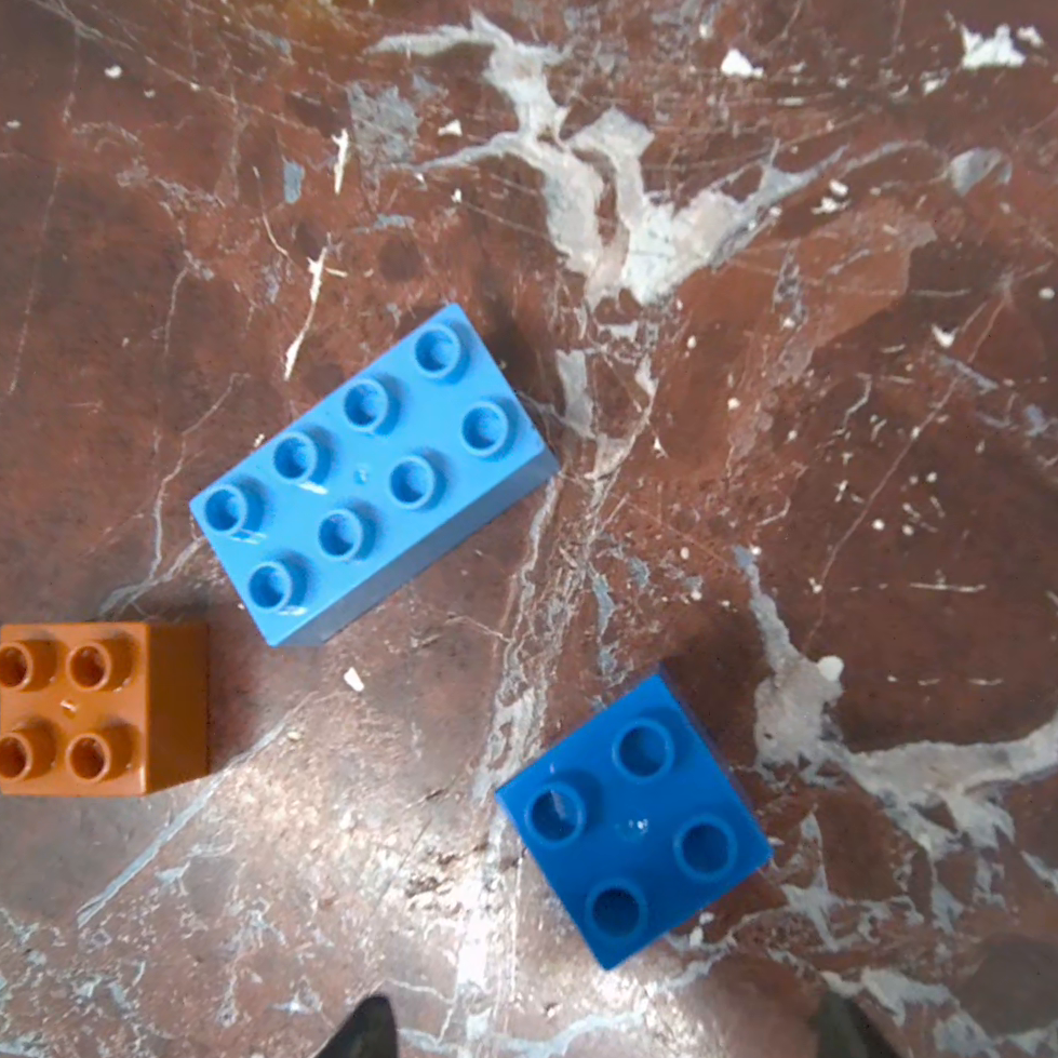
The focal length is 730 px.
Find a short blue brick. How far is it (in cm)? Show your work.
Location: (637, 826)
Endpoints: (546, 876), (720, 766)
Size in the image = √((720 − 546)² + (876 − 766)²) = 206 px
Real size ≈ 3.2 cm
Distance = focal length × real size / size in the image = 730 × 3.2 / 206 = 11.3 cm
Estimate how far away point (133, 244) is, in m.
0.16
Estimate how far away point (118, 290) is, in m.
0.16
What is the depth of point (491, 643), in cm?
15.4
